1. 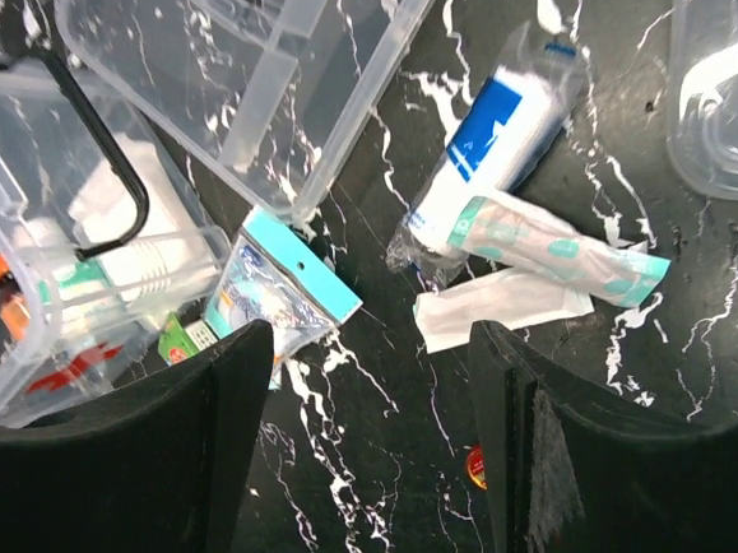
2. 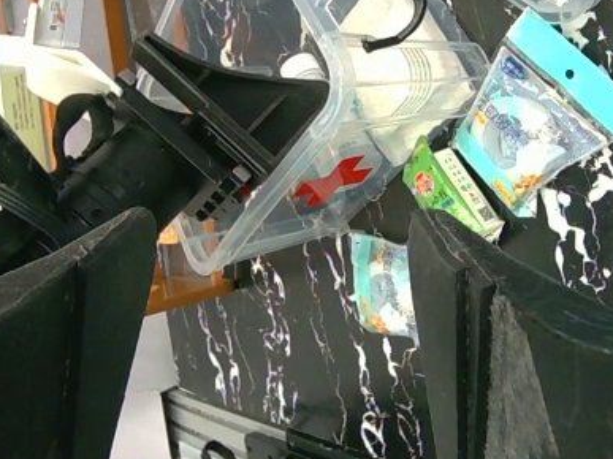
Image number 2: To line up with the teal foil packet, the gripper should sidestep right.
